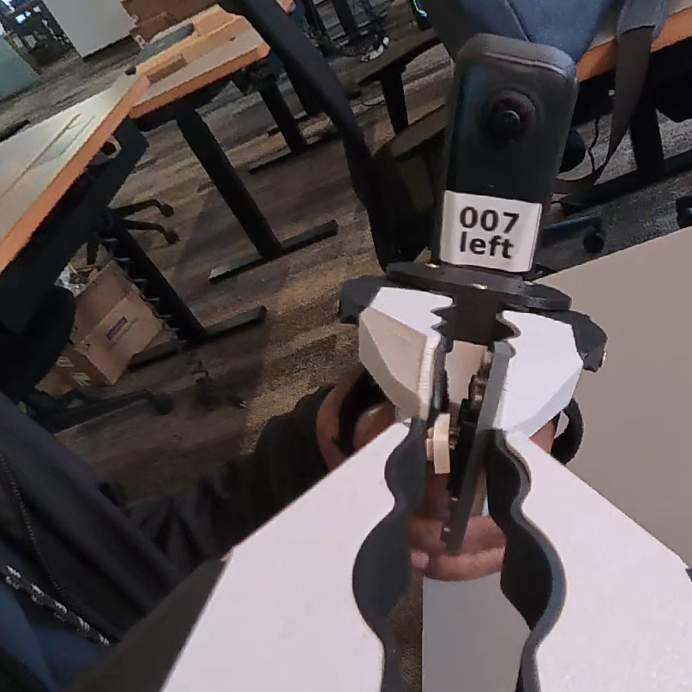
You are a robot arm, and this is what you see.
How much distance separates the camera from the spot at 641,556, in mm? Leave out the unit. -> 88
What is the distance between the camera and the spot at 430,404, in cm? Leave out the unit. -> 16.0
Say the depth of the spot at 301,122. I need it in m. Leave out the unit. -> 4.226
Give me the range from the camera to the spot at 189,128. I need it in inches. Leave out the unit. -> 106.6
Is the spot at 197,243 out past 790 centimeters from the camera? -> no
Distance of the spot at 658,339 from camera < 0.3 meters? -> no
